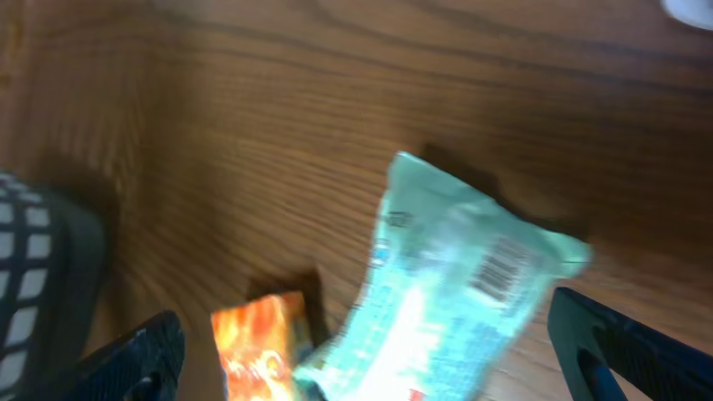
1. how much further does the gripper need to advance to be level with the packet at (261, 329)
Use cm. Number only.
6.7
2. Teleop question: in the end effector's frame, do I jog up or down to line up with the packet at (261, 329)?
down
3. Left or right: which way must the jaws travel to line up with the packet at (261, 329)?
left
